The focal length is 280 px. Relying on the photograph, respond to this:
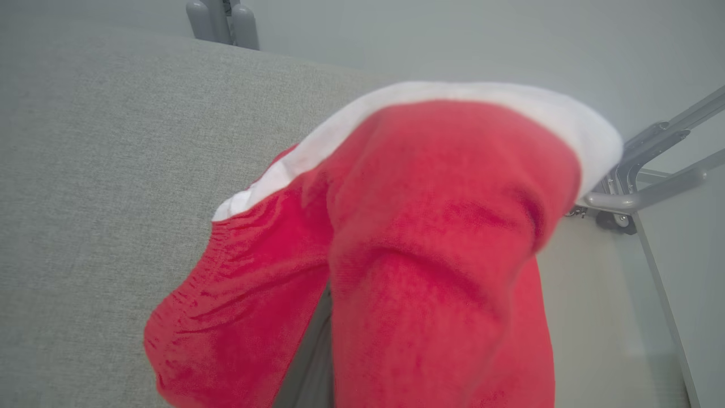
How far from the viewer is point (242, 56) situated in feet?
0.843

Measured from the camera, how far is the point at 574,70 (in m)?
0.513

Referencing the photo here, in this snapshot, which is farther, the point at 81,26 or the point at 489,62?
the point at 489,62

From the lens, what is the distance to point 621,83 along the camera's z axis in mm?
515

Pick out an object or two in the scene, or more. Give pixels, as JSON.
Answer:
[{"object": "garment", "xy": [430, 255]}]

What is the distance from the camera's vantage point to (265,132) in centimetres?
21.8

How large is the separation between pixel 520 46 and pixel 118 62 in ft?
1.929

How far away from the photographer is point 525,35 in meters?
0.477

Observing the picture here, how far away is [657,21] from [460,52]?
1.016ft

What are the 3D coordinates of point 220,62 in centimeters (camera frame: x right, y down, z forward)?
(-12.6, -12.7, 24.8)

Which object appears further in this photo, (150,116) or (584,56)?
(584,56)

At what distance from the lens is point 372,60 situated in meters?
0.559

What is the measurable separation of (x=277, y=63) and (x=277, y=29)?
326 millimetres

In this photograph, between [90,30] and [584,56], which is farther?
[584,56]

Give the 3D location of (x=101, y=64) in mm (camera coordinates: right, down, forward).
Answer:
(-214, -115, 221)

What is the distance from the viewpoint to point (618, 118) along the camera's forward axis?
58.1 centimetres

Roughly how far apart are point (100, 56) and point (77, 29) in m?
0.053

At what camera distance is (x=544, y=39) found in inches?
18.73
